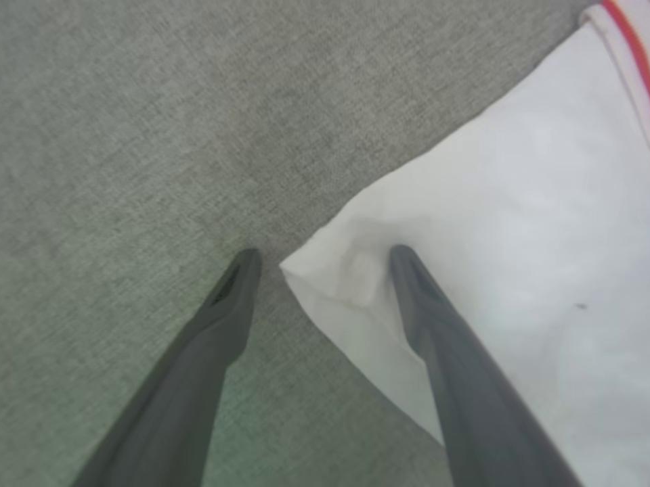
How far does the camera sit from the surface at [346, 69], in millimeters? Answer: around 89 millimeters
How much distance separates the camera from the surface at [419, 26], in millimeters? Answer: around 90 millimeters
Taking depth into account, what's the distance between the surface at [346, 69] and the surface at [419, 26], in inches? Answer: around 1.0 inches
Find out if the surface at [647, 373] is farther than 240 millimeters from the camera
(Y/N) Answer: N
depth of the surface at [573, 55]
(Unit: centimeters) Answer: around 9.4 centimeters
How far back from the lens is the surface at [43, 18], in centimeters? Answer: around 9.3 centimeters
